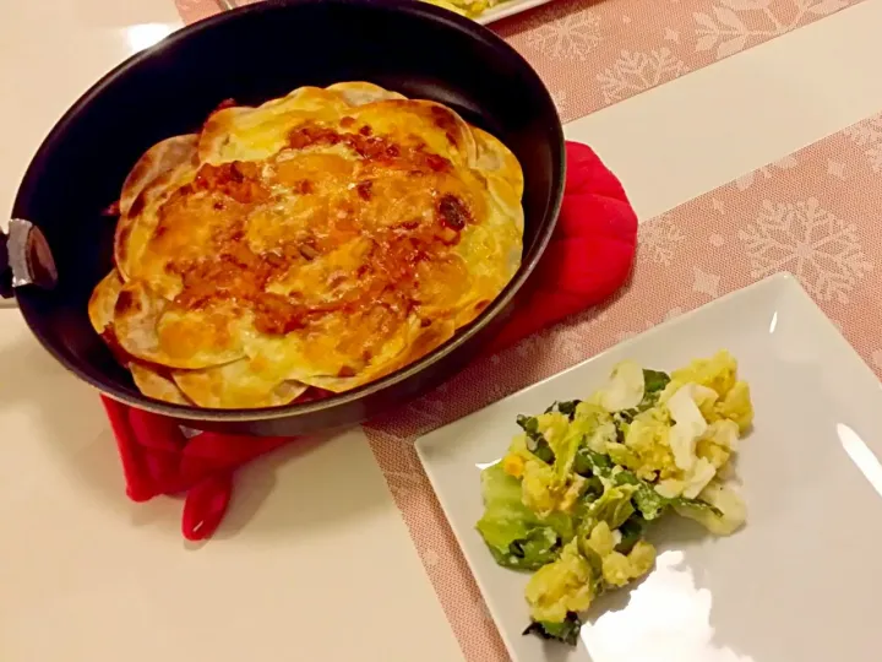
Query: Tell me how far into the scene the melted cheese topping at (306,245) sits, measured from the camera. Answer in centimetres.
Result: 69.7
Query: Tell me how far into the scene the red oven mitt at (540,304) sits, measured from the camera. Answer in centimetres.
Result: 72.2
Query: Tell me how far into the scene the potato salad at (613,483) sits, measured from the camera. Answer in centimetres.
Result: 63.3
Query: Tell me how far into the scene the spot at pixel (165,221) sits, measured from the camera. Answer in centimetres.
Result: 70.2
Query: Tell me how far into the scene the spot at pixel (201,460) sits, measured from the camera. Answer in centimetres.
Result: 66.6
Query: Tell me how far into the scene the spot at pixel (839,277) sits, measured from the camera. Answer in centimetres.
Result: 75.1
